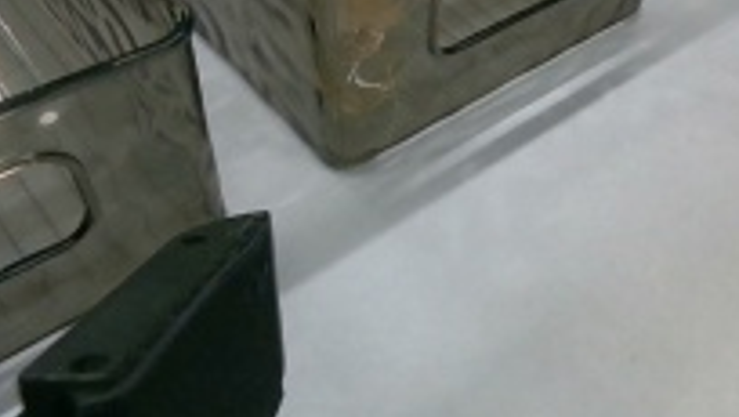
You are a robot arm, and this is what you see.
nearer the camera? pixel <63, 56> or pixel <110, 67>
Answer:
Pixel <110, 67>, by the look of it.
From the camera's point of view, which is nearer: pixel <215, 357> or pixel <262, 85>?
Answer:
Pixel <215, 357> is the nearer one.
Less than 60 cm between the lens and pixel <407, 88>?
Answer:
Yep.
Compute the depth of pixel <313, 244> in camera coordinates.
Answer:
It's roughly 23.7 cm from the lens.
